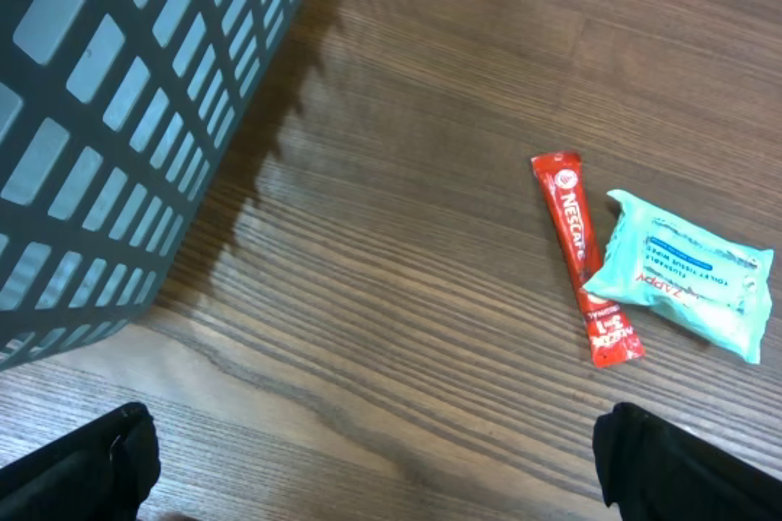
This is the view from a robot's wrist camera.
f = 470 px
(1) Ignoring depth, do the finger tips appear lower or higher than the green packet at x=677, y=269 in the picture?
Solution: In the picture, the finger tips appear lower than the green packet at x=677, y=269.
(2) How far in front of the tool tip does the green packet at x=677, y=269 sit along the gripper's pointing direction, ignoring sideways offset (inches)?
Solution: The green packet at x=677, y=269 is 8.0 in ahead.
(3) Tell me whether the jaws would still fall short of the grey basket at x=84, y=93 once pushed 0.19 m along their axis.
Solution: no
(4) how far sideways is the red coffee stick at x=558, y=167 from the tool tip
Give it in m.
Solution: Roughly 0.125 m to the right.
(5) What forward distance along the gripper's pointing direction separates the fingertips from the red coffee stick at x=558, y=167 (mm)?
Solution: 261 mm more.
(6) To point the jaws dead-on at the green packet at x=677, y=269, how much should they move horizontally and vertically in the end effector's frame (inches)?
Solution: It's 7.6 in to the right and 2.7 in down.
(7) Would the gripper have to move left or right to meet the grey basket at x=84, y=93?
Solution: Easy: left.
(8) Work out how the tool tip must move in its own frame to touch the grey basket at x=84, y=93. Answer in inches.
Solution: The hand-frame displacement from the fingertips to the grey basket at x=84, y=93 is 3.8 in to the left, 2.2 in up and 3.4 in forward.
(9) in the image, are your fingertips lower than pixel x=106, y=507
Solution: No.
